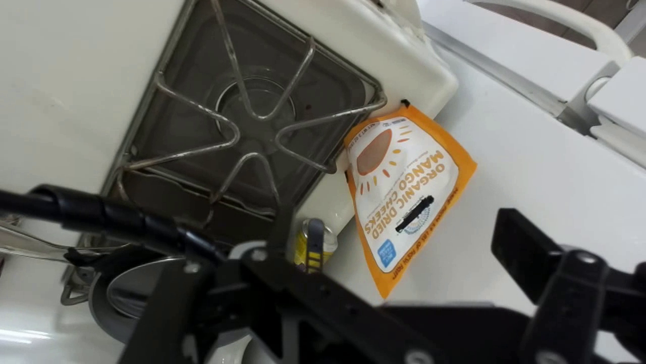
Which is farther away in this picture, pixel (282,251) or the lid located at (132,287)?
The lid located at (132,287).
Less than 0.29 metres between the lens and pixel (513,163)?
No.
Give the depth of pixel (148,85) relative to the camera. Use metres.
Approximately 0.367 metres.
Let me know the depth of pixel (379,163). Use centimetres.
Approximately 37.8 centimetres.
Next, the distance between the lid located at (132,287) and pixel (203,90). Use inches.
Approximately 9.4 inches.
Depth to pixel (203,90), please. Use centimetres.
Approximately 38.1 centimetres.
